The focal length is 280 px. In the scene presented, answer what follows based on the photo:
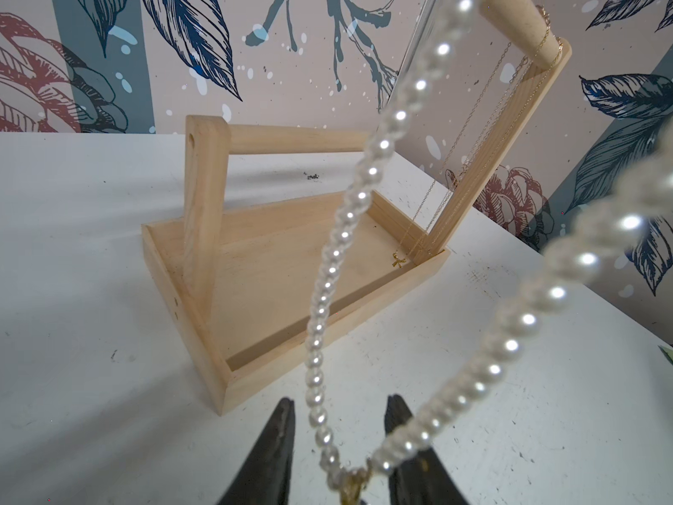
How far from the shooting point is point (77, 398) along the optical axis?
0.171 metres

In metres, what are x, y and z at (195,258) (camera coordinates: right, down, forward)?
(-0.087, 0.003, 0.177)

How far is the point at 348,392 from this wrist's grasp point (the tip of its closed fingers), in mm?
142

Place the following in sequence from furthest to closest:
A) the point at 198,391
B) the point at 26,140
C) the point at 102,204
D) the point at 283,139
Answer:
1. the point at 26,140
2. the point at 102,204
3. the point at 198,391
4. the point at 283,139

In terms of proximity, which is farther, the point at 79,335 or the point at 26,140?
the point at 26,140

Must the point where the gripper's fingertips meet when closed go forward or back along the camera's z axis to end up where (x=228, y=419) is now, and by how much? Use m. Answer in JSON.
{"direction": "forward", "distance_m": 0.092}

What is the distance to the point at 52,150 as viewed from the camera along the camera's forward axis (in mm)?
314

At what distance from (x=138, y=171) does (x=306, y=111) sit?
14.61 inches

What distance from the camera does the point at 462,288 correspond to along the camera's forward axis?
38.2cm

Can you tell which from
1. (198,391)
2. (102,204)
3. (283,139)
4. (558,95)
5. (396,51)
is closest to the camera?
(283,139)

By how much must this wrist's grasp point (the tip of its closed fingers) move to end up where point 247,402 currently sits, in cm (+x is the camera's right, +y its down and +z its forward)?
(-6.3, 4.8, 10.2)

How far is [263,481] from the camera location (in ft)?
0.208

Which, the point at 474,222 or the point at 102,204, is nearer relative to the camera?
the point at 102,204

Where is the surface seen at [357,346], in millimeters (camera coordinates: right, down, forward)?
(19, 80, 260)

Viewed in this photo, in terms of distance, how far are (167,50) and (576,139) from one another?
2.266 ft

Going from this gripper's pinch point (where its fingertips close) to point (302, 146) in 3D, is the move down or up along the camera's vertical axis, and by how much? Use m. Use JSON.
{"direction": "up", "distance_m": 0.112}

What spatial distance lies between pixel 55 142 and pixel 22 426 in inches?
12.23

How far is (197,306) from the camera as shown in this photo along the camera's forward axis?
0.199 m

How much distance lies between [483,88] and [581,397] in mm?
566

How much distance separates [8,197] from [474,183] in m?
0.444

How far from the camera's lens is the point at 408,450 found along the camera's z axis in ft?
0.236

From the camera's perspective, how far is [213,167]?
145 millimetres

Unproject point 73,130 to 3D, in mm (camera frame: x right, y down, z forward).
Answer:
(-345, -150, 373)

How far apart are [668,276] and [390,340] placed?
55.9 centimetres

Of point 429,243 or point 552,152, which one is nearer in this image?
point 429,243

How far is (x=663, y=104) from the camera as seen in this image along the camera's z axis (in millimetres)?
427

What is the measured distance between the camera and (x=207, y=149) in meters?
0.138
